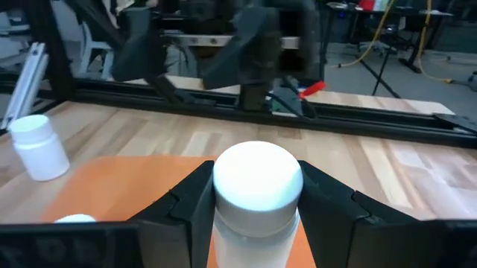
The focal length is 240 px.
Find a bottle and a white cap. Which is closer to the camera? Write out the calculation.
Bottle: pixel (37, 144), depth ~ 26.2 cm
White cap: pixel (257, 170), depth ~ 10.6 cm
Compare the depths: 10.6 < 26.2
Answer: white cap
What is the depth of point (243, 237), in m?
0.105
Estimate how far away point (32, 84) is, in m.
0.397
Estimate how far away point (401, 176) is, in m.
0.320
